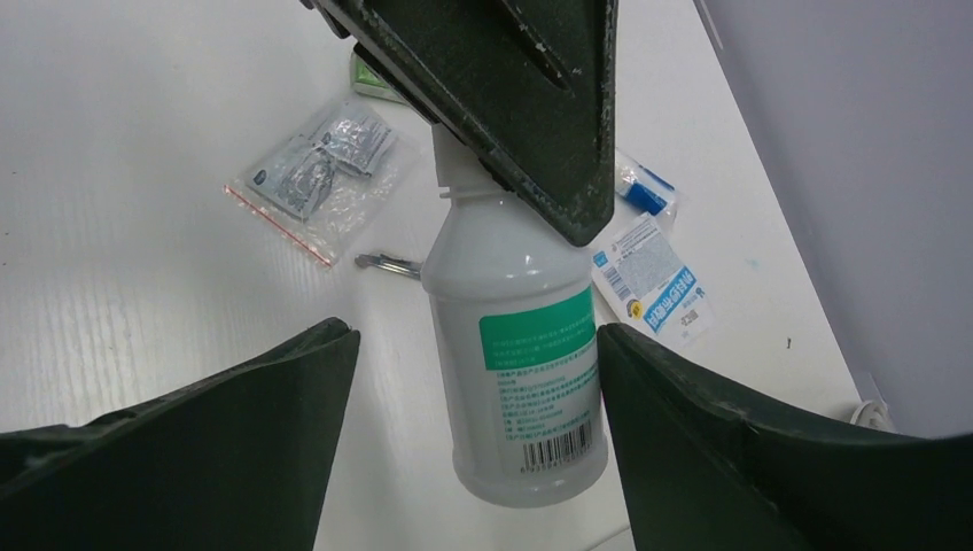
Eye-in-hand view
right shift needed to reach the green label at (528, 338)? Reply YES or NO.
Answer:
YES
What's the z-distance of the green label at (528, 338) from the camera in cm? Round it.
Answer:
11 cm from the camera.
